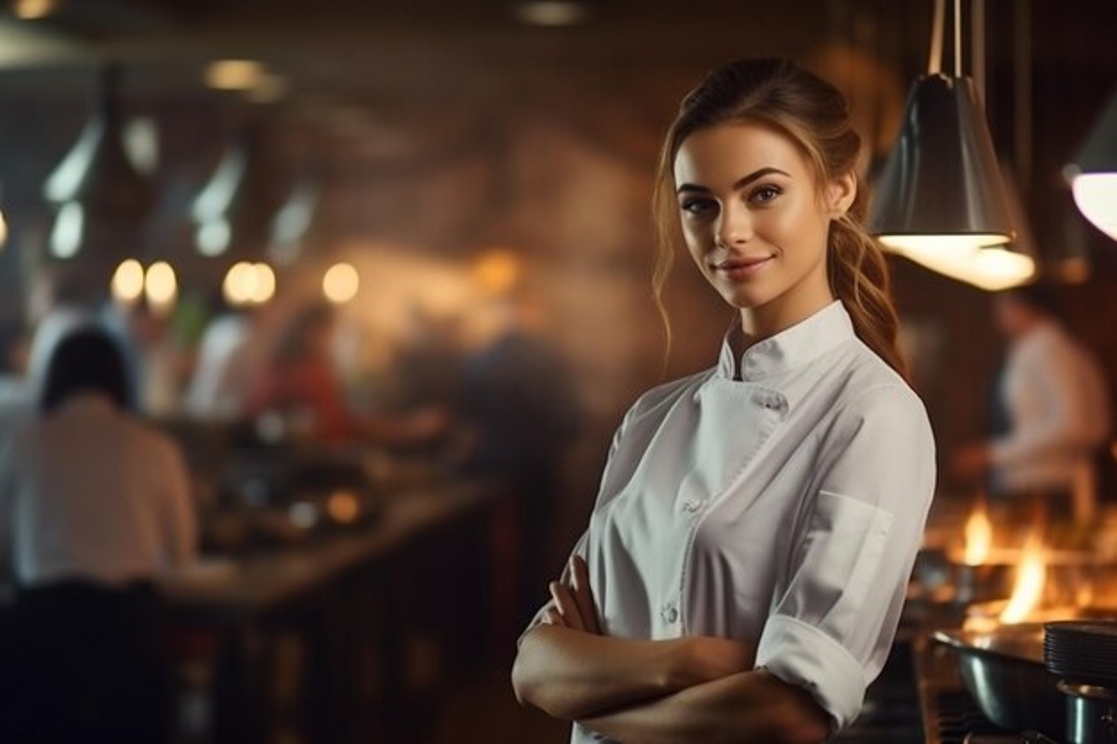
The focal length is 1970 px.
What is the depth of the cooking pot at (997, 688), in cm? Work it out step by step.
Opposite edges: (934, 633), (1060, 736)
Actual size ≈ 20.5 cm
Size in the image = sqrt((1060 - 934)^2 + (736 - 633)^2) = 163 px
Depth = focal length * actual size / size in the image = 1970 * 20.5 / 163 = 247.8 cm
